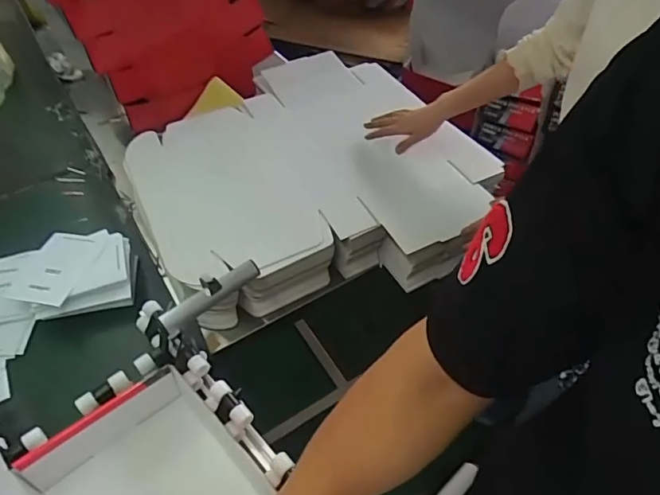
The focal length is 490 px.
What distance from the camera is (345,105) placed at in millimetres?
1114

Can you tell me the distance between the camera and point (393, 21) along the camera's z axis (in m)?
2.427

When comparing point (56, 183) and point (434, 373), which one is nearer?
point (434, 373)

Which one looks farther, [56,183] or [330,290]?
[56,183]

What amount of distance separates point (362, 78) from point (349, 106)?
85 millimetres

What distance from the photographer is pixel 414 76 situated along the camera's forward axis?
5.779 feet

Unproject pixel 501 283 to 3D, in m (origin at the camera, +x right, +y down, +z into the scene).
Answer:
(0.101, 0.021, 0.287)

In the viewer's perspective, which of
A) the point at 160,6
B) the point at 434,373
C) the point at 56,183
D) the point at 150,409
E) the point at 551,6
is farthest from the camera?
the point at 551,6

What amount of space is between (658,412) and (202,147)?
97.9cm

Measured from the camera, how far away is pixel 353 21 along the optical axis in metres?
2.461

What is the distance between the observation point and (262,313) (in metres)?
0.830

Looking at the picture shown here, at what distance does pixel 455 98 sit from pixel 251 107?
448mm

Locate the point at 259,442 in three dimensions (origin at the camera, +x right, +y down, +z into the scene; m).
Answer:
(-0.088, 0.244, 0.612)

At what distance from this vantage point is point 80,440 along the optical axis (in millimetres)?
608

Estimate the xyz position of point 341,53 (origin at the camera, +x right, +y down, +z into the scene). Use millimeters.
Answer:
(56, -958, 2419)

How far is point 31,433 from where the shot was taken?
0.573 meters

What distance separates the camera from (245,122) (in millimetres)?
1056

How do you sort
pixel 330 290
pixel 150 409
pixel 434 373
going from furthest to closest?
pixel 330 290
pixel 150 409
pixel 434 373

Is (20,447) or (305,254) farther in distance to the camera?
(305,254)

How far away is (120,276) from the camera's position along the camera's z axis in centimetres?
76.2

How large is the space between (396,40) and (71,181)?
1.774 metres

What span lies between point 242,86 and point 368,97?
42.2 centimetres

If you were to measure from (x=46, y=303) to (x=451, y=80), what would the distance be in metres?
1.495
